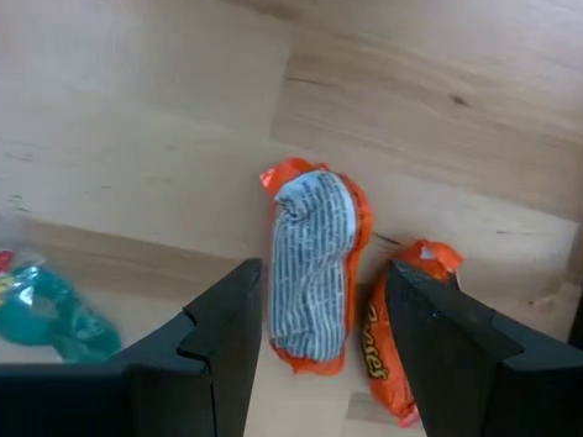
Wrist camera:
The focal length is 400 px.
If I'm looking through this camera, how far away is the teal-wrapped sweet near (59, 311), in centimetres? I'd say 12.8 cm.
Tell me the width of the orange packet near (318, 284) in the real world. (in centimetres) Just about 2.9 cm.
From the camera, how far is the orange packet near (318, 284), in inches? Maybe 5.1 in.
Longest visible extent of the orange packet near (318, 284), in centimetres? Approximately 7.1 cm.
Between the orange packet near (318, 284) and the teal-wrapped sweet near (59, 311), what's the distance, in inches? It comes to 3.3 in.
